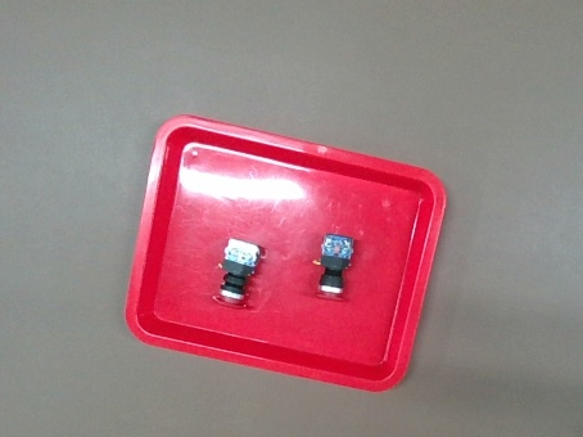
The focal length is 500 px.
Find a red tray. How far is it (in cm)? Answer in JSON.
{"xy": [225, 181], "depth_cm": 58.5}
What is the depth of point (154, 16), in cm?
56.2
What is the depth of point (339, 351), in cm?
61.3
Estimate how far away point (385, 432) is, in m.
0.628
